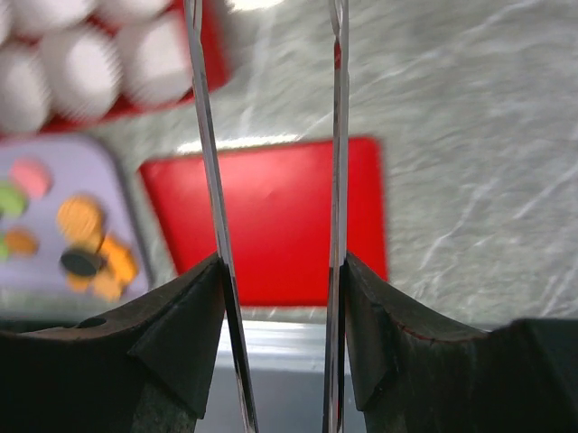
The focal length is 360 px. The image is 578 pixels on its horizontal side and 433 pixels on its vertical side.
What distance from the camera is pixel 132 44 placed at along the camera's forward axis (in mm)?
301

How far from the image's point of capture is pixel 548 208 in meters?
0.326

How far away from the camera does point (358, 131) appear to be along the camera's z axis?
12.61 inches

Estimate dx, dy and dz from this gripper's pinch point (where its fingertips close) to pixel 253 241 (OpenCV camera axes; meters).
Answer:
(-0.042, 0.011, 0.249)

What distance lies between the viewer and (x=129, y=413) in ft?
0.223

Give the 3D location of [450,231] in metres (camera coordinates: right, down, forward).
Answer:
(0.154, 0.017, 0.354)

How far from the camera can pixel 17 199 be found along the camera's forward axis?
0.415 metres

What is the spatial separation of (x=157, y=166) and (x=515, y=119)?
0.339m

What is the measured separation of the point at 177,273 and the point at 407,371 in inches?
16.64

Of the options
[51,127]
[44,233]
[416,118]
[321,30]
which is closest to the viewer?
[321,30]

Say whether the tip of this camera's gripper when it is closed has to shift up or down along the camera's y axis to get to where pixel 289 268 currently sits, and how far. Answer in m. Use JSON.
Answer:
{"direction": "down", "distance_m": 0.043}

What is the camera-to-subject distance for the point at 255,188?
366 mm

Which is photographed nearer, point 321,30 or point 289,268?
point 321,30

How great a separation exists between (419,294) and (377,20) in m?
0.282

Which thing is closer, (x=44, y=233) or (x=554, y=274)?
(x=554, y=274)

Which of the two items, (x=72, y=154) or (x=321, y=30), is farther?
(x=72, y=154)

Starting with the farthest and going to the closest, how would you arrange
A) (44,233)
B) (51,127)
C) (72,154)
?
(44,233) → (72,154) → (51,127)

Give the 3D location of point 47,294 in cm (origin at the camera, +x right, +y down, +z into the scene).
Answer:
(-35.9, 11.6, 50.8)

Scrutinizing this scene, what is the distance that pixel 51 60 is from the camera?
313 mm

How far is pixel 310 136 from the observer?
0.330 meters

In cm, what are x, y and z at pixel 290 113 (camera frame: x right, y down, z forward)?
(-0.5, -9.2, 32.3)

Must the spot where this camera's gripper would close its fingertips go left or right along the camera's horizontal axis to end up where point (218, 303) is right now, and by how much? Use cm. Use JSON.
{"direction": "left", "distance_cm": 2.3}

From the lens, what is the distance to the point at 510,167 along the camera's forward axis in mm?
314

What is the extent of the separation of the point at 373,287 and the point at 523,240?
31.8 centimetres

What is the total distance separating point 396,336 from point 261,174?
0.302m

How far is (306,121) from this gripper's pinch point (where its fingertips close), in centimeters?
20.3

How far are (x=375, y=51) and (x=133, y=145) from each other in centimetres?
25.3
